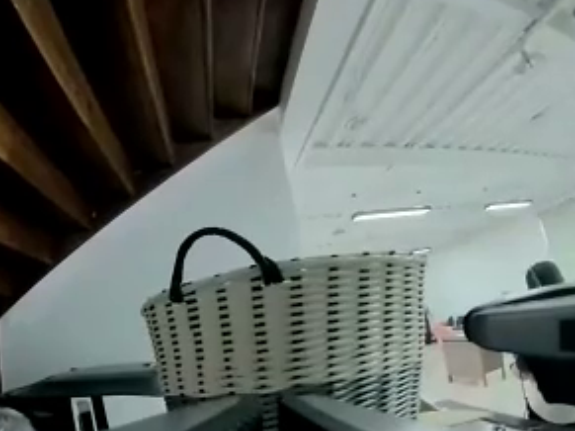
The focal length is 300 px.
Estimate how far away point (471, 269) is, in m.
5.287
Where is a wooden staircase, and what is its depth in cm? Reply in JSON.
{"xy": [30, 113], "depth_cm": 79.0}
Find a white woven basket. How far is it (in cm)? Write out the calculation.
Location: (301, 329)
Edge pixels: (277, 392), (288, 262)
Size in pixels = sqrt((288 - 277)^2 + (392 - 262)^2) = 130 px
Real size ≈ 13.7 cm
Depth = focal length * real size / size in pixels = 300 * 13.7 / 130 = 31.6 cm
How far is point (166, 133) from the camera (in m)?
1.356
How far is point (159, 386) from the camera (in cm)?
96.0
